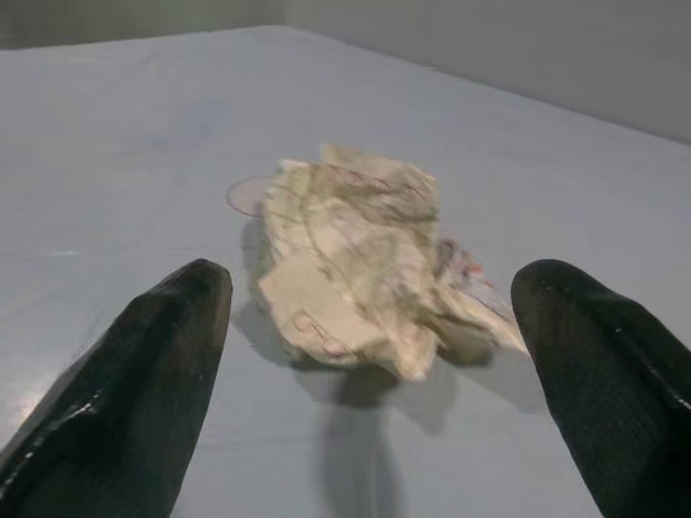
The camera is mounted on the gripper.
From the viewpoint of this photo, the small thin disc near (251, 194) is 281 mm away.
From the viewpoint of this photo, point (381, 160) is 220 mm away.
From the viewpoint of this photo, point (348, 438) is 156 mm away.
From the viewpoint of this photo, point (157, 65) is 466 mm away.
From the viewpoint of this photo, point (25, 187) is 261 mm away.
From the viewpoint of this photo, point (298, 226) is 213 mm away.
